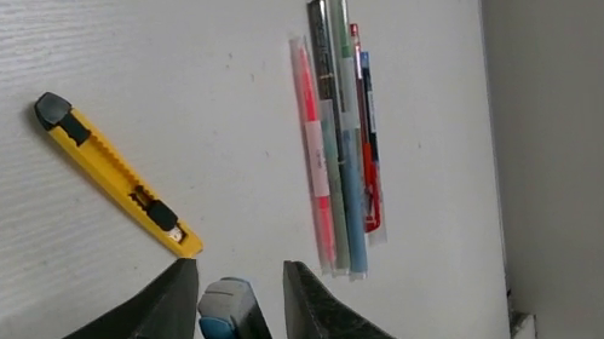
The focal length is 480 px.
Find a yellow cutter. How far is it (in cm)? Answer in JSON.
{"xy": [64, 122], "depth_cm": 18.5}
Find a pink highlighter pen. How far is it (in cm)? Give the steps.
Position in the image: (300, 62)
Opposite edges: (299, 37), (331, 269)
Span in pixels = sqrt((331 - 299)**2 + (269 - 37)**2) = 234 px
Real span ~ 15.2 cm
Depth = focal length * real span / span in pixels = 480 * 15.2 / 234 = 31.2 cm
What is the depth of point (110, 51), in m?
0.207
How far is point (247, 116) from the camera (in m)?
0.267
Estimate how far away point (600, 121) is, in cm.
53.1
